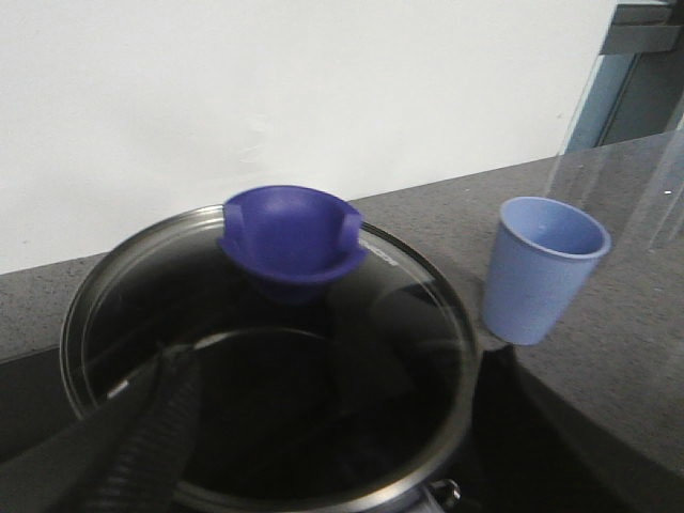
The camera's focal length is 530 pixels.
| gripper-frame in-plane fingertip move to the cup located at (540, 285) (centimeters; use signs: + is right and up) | 15.0, -10.0 |
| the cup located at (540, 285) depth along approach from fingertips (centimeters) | 25.4 |
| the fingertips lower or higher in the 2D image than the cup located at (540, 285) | lower |
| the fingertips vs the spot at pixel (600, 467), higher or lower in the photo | higher |
